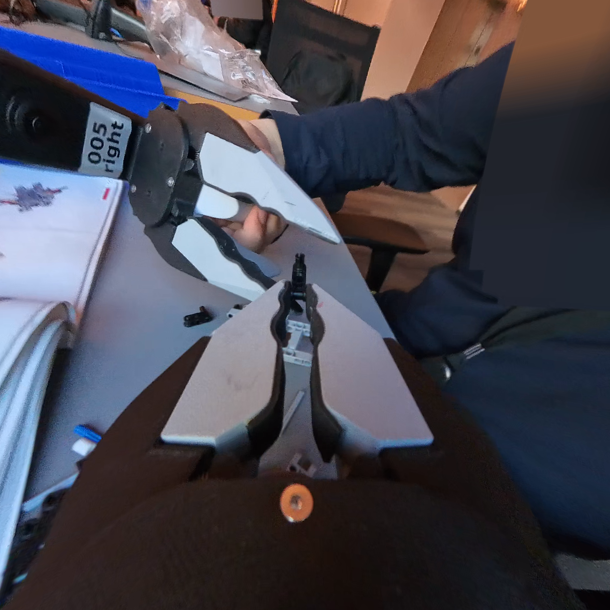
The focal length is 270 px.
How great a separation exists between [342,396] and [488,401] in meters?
0.226

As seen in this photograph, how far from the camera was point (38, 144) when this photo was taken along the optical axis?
0.137 meters

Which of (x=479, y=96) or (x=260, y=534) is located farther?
(x=479, y=96)

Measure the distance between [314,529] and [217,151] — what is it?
0.174 m

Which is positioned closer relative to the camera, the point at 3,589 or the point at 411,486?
the point at 411,486

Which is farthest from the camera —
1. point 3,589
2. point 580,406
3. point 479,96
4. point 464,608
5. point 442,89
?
point 442,89

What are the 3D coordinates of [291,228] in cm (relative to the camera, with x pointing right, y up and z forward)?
(-2.1, 11.1, 40.6)

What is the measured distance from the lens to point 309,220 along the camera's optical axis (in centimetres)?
13.5

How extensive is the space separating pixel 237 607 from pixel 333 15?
1.700 m

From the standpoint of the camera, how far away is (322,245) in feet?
1.302

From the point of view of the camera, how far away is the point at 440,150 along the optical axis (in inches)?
12.47

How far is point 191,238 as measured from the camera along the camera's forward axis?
0.572 ft

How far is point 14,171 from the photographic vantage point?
0.312m

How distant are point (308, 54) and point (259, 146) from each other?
3.763 ft

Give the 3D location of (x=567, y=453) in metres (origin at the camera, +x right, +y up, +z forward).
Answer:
(0.185, -0.105, 0.197)

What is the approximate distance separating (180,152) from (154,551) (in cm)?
18.7

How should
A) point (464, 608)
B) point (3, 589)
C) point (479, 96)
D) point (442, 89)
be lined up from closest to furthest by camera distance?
1. point (464, 608)
2. point (3, 589)
3. point (479, 96)
4. point (442, 89)

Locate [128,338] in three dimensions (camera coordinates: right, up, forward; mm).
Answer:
(-138, -27, 209)

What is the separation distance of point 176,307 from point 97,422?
10.8cm

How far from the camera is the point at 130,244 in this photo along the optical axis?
287 millimetres

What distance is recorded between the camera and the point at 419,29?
4.386m

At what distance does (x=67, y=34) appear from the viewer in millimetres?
610

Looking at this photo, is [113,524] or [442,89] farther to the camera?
[442,89]
